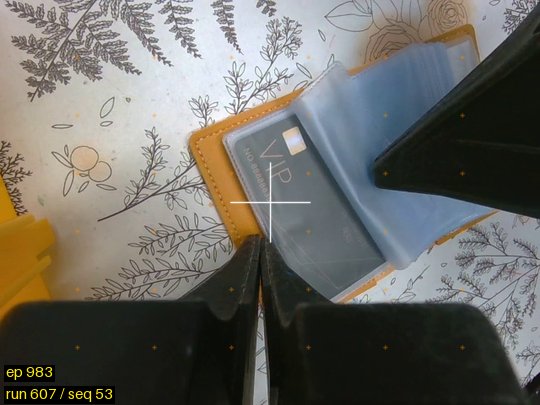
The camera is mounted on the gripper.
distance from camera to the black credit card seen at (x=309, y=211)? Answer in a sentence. From the viewpoint of this photo, the black credit card seen at (x=309, y=211) is 153mm away.
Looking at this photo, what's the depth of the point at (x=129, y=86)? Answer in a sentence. The scene depth at the point at (x=129, y=86) is 131mm.
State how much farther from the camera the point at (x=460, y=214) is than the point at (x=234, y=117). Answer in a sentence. The distance from the camera to the point at (x=460, y=214) exceeds that to the point at (x=234, y=117) by 30mm.
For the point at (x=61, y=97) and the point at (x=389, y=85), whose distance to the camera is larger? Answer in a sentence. Comparing how far the point at (x=61, y=97) and the point at (x=389, y=85) are from the camera, the farther is the point at (x=389, y=85).
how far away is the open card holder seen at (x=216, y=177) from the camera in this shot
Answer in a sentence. The camera is separated from the open card holder seen at (x=216, y=177) by 144mm.
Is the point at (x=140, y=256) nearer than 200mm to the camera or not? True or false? true
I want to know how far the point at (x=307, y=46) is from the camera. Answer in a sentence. The point at (x=307, y=46) lies at roughly 152mm from the camera.
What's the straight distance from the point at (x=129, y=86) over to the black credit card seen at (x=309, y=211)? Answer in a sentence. As the crow flies, the point at (x=129, y=86) to the black credit card seen at (x=309, y=211) is 92mm.
